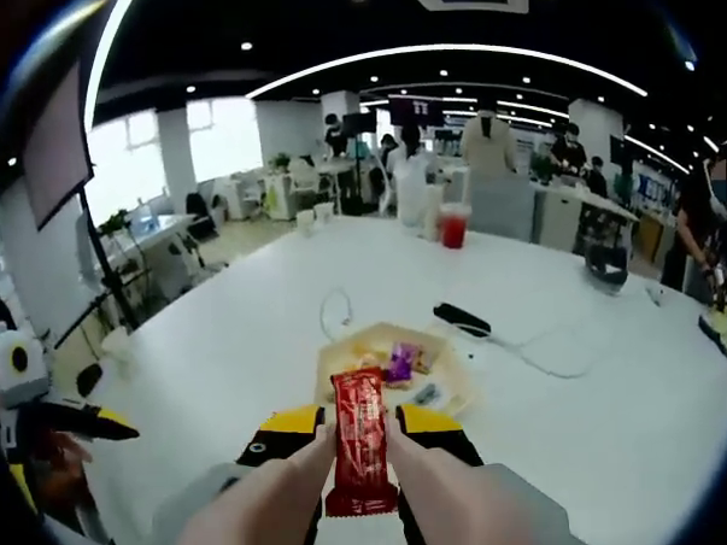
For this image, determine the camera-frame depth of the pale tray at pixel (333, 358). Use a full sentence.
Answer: From where the picture was taken, the pale tray at pixel (333, 358) is about 14.5 in away.
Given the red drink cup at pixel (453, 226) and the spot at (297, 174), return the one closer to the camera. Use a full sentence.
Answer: Looking at the red drink cup at pixel (453, 226) and the spot at (297, 174), the camera sits closer to the red drink cup at pixel (453, 226).
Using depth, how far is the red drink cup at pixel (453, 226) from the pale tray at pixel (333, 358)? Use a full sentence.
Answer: The red drink cup at pixel (453, 226) and the pale tray at pixel (333, 358) sit about 20.5 in from each other.
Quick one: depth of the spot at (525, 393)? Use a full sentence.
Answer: From the viewpoint of this photo, the spot at (525, 393) is 11.3 in away.
